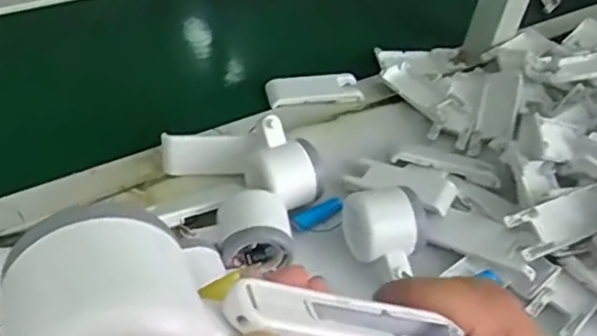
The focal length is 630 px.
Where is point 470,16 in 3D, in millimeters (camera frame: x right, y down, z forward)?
(200, -178, 741)

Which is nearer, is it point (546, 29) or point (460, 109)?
point (460, 109)

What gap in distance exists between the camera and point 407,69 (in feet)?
2.35

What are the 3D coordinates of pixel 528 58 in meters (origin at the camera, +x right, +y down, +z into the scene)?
(0.251, -0.121, 0.697)

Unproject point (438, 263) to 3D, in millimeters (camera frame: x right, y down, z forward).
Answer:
(119, 81, 549)

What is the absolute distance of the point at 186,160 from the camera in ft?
1.85

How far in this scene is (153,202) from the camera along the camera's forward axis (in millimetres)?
541

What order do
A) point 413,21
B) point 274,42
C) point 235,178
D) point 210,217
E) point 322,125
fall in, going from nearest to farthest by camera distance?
point 210,217
point 235,178
point 322,125
point 413,21
point 274,42

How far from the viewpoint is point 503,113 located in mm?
652

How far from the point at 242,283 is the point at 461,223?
1.217 ft

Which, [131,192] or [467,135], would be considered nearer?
[131,192]

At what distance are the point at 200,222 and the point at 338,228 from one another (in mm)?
120

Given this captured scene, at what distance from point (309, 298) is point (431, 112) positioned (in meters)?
0.47

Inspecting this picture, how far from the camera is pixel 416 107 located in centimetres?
67.7

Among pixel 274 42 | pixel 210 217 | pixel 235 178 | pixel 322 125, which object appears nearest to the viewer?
pixel 210 217

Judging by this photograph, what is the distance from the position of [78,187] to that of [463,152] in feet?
1.23

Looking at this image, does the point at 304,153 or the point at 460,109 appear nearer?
the point at 304,153

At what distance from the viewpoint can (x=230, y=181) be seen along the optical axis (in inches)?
22.36

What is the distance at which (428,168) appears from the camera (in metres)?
0.60

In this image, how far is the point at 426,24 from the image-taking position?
83.1 cm

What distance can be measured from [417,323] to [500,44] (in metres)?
0.57

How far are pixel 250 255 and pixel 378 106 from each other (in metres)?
0.26

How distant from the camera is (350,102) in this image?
69.2cm
